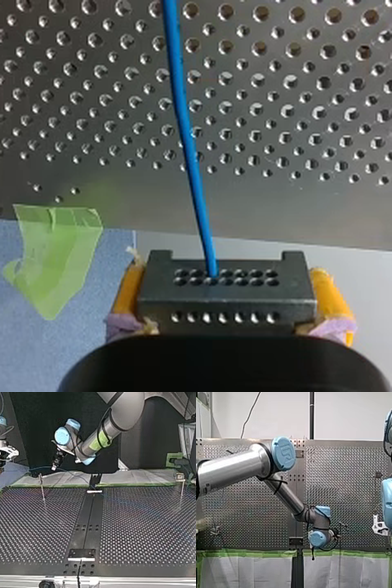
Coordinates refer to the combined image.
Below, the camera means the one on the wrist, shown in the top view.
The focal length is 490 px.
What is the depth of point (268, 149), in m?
0.341
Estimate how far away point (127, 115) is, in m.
0.333
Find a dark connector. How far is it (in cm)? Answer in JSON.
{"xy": [224, 302], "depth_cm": 11.0}
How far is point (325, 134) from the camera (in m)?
0.325
